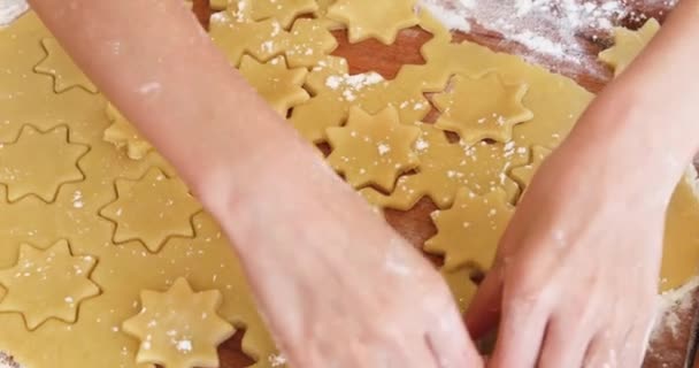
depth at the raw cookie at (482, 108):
95.8 centimeters
